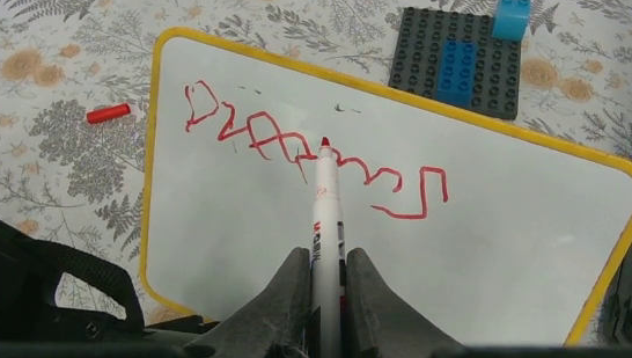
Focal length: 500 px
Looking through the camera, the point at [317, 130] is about 23 centimetres away.
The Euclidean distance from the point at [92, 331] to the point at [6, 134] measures 44 centimetres.
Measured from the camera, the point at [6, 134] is 52 centimetres away.
